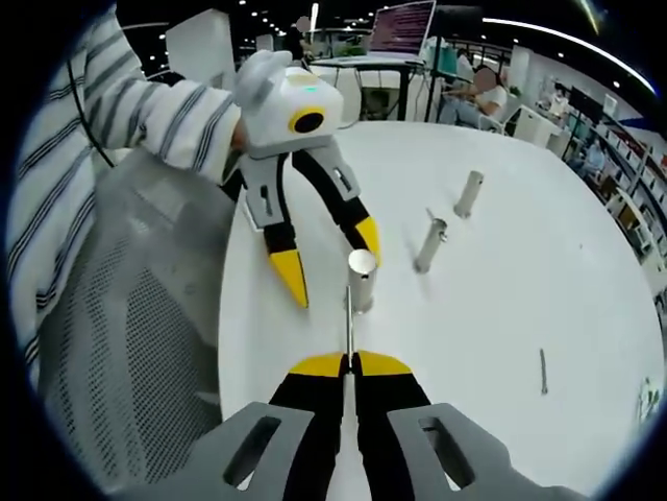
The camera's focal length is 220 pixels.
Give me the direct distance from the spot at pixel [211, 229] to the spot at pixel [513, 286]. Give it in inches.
14.5 inches

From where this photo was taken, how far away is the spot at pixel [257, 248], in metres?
0.233 metres

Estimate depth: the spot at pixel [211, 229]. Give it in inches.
9.3 inches

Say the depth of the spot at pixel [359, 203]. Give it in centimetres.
19.2 centimetres

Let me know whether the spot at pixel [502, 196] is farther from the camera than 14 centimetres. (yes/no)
Yes

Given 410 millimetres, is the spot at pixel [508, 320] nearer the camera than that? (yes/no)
Yes

